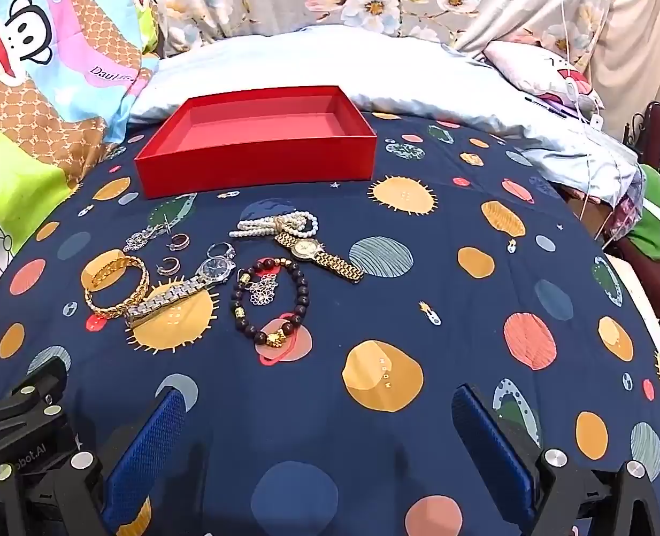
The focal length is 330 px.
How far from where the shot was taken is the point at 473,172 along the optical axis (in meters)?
0.377

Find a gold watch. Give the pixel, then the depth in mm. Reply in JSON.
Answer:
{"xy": [320, 254], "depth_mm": 247}

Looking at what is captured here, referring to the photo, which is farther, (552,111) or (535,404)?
(552,111)

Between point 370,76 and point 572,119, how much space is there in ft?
2.137

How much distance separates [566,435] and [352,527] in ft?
0.467

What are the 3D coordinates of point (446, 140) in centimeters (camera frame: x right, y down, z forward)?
(17.3, -19.2, 44.7)

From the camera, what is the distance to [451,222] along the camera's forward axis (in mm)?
292

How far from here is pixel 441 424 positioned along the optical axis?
159 mm

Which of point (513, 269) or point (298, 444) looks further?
point (513, 269)

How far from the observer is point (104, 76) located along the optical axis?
1.595 ft

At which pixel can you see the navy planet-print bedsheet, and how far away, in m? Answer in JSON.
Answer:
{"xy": [424, 270], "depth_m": 0.244}

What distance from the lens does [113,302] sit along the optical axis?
0.209m

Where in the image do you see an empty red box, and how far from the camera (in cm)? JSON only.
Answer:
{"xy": [259, 157], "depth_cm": 29.7}

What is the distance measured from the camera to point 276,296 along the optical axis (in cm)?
22.0

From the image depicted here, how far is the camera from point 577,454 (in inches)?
5.42

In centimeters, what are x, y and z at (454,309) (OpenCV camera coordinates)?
(8.7, 2.7, 21.8)

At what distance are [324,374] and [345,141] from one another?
0.215 metres

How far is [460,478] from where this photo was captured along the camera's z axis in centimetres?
13.6

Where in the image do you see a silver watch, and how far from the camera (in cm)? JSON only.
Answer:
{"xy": [181, 289], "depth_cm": 21.6}

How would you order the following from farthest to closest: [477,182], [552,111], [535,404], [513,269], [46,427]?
[552,111] → [477,182] → [513,269] → [535,404] → [46,427]

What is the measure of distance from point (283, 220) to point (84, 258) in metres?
0.188

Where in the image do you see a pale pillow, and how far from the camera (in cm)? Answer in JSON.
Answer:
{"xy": [317, 66], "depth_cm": 64.9}

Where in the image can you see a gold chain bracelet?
(117, 286)
